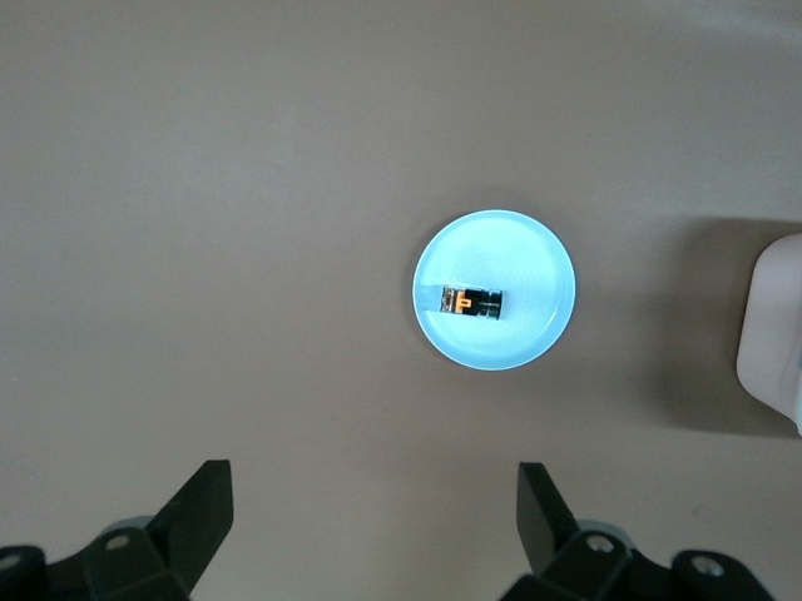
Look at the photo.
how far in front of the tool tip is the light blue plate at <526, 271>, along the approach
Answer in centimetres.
41.4 cm
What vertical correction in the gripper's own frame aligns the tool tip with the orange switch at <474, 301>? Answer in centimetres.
3.4 cm up
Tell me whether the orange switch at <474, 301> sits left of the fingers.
no
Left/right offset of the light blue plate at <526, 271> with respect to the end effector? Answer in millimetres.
153 mm to the right
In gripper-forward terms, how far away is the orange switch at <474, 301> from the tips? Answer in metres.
0.382 m
